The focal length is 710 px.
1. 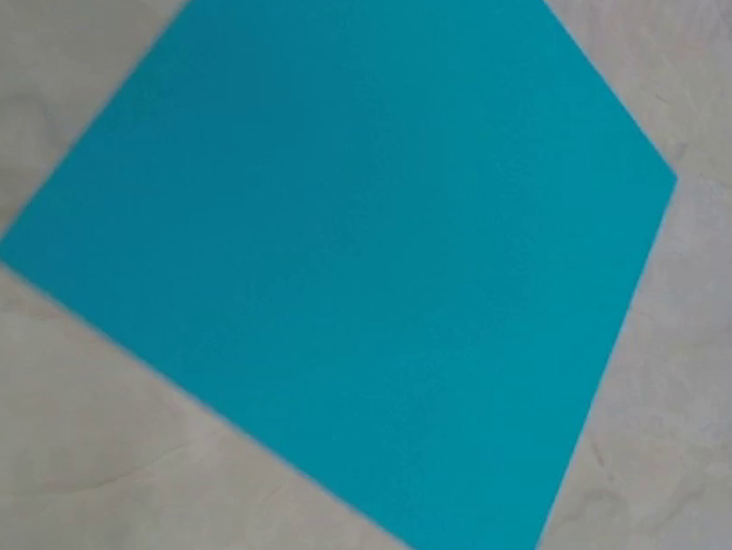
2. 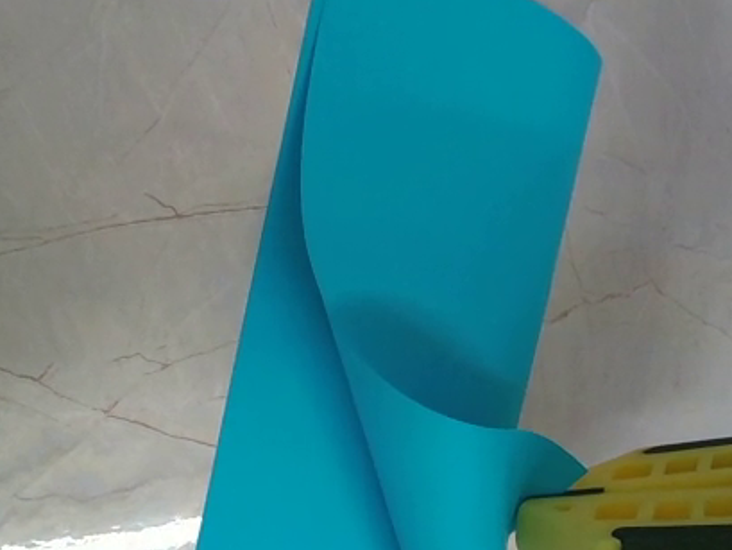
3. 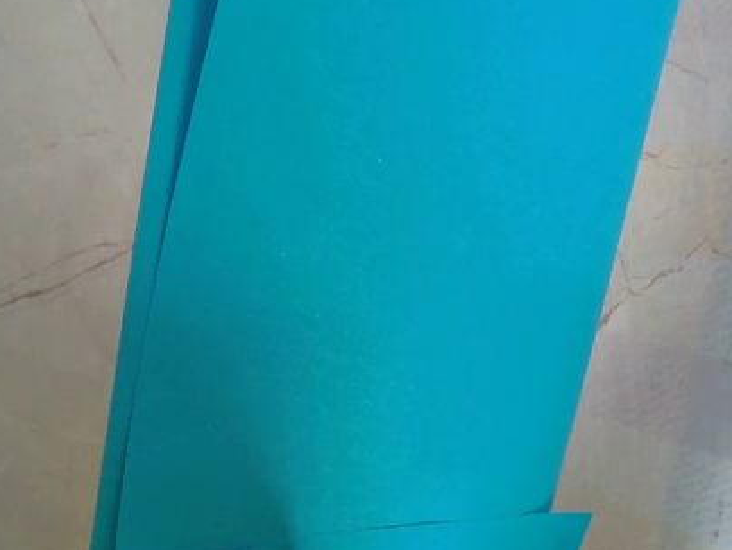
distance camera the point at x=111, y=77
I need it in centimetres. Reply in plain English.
It's about 6.3 centimeters away.
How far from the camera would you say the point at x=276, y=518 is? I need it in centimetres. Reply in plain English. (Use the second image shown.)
The depth is 15.5 centimeters.
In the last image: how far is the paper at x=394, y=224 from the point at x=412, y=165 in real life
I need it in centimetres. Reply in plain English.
Looks like 0.8 centimeters.
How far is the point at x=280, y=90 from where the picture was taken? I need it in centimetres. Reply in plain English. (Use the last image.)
7.6 centimeters, roughly.
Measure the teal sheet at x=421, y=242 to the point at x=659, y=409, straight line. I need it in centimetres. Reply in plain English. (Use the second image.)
Looks like 13.7 centimeters.
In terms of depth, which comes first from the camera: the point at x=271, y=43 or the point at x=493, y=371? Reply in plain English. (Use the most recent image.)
The nearer one is the point at x=271, y=43.
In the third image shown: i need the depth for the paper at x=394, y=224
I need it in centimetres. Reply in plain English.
Close to 9.3 centimeters.
